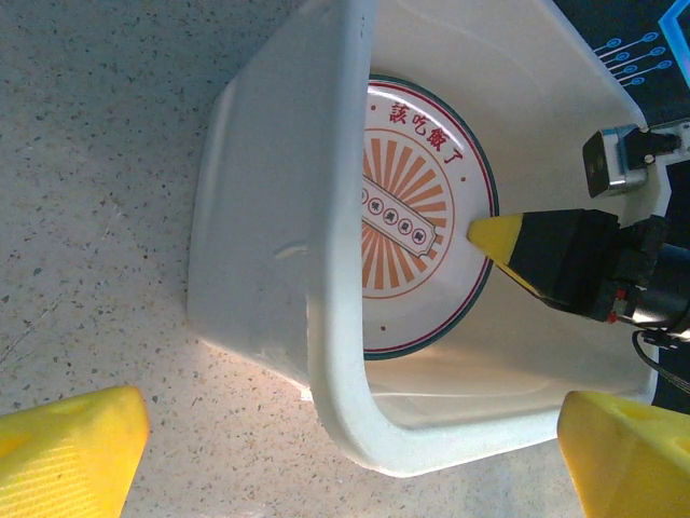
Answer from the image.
Prompt: vertical distance from gripper axis to the plastic bin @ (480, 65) (end-effector frame) in cm? Answer in a sentence.
Response: Go 6.1 centimeters up.

Prompt: The top plate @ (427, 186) right of the gripper?
Response: Yes.

Prompt: Is the plastic bin on the gripper's right or left side? Answer in a sentence.
Response: I'm going with right.

Prompt: Estimate how much forward motion is left before the fingertips draw level with the plastic bin. Give it in cm. Tell me briefly.
Response: About 23.8 centimeters along the axis.

Prompt: how far do the fingers have to go forward to get to the top plate
Give it in cm. Tell me briefly.
Response: 21.5 centimeters.

